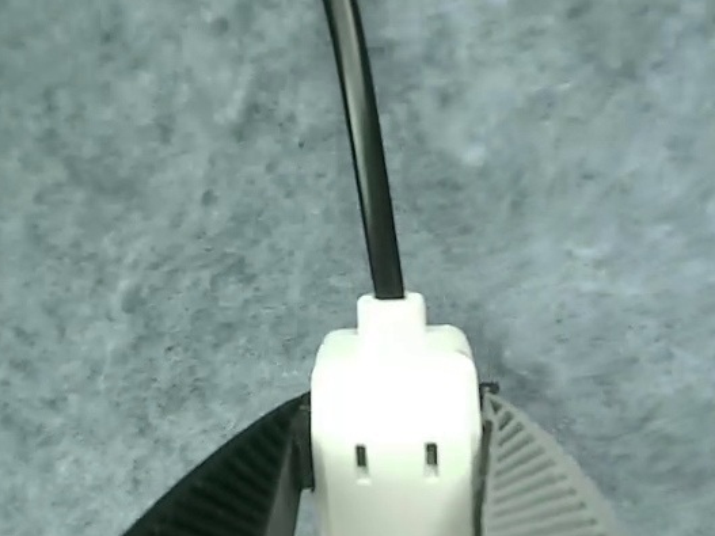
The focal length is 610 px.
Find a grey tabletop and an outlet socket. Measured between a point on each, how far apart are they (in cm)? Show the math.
Grey tabletop: at (87, 201), depth ≈ 12.2 cm
Outlet socket: at (396, 472), depth ≈ 10.9 cm
Gap in the image plane ≈ 7.9 cm
Depth gap = 12.2 − 10.9 = 1.3 cm
Distance = √(gap in the image plane² + depth gap²) = √(7.9² + 1.3²) = 8.0 cm
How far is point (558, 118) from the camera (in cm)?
11.0
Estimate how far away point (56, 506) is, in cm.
16.3
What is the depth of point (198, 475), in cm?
10.2
